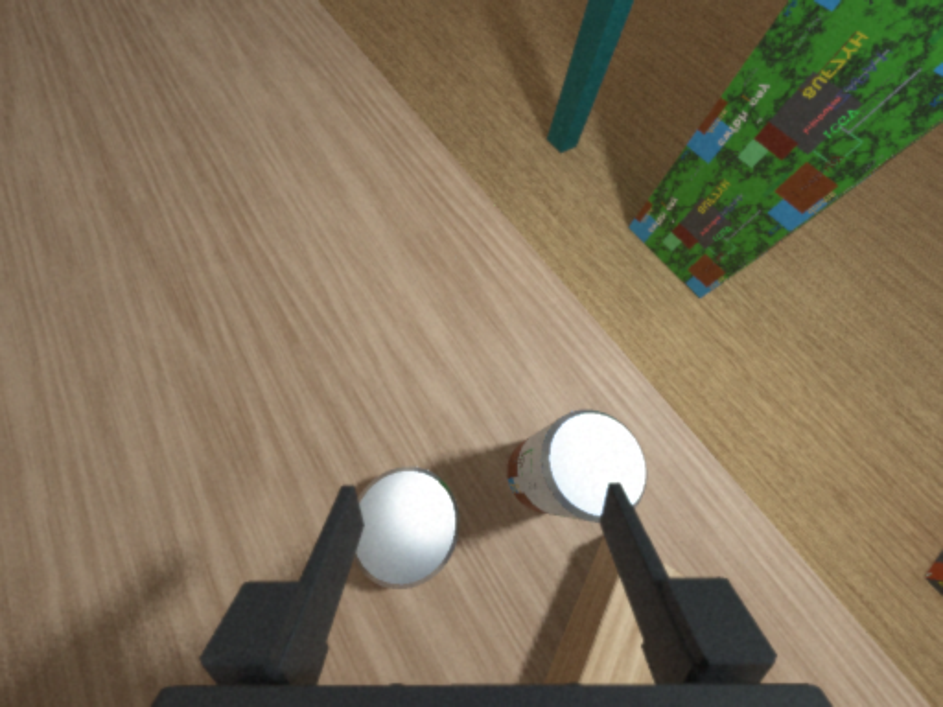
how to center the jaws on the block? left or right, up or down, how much Right: 0.086 m, down: 0.169 m
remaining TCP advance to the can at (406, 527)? 0.083 m
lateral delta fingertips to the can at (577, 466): Right: 0.059 m
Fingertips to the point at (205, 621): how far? 0.280 m
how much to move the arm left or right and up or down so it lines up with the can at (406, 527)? Left: 0.054 m, down: 0.127 m
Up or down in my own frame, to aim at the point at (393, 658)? Down
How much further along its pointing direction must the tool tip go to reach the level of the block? 0.035 m
